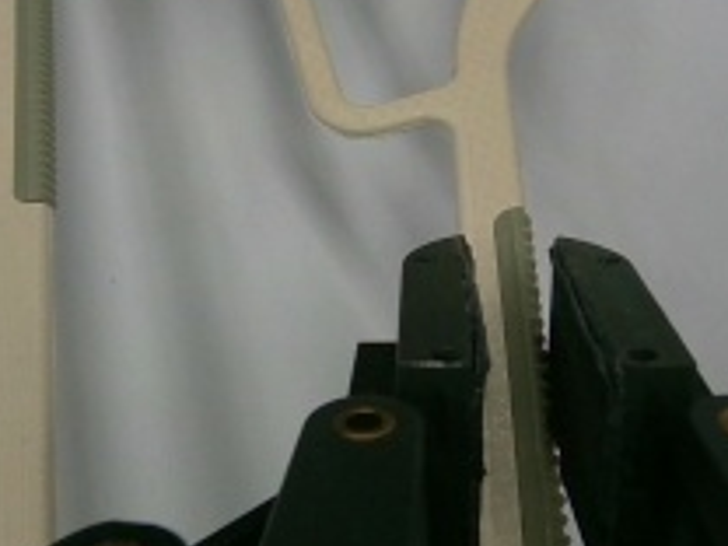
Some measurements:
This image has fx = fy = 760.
Prompt: Say the depth of the point at (288, 404). Use cm.
Response: Around 14.5 centimeters.

Prompt: How much distance separates the camera from the point at (117, 540)? Use cm.
Response: The depth is 6.1 centimeters.

Prompt: Give me the depth of the point at (61, 190). Use cm.
Response: Approximately 17.0 centimeters.

Prompt: Estimate the camera's range to the point at (169, 173). Use cm.
Response: 16.8 centimeters from the camera.

Prompt: What distance separates the point at (565, 64) from the camera? Use cm.
Response: Around 17.3 centimeters.

Prompt: Calculate the distance from the point at (565, 64) to the point at (561, 57). Use cm.
Response: About 0.2 centimeters.

